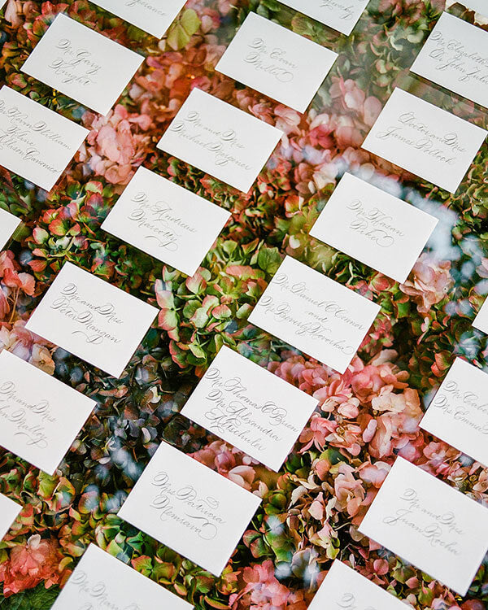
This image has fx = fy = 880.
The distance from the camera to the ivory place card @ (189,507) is 643 mm.
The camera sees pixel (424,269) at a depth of 677 mm.
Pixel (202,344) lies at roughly 668 mm from the camera.
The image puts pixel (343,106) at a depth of 709 mm.
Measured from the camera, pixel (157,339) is 670 mm away.
